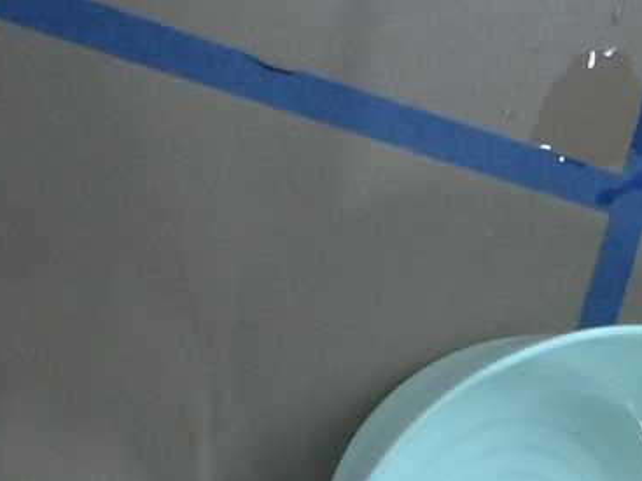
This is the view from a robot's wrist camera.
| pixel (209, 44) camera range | 17.9cm |
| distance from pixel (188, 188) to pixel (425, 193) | 5.6cm |
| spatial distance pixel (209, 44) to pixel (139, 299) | 5.9cm |
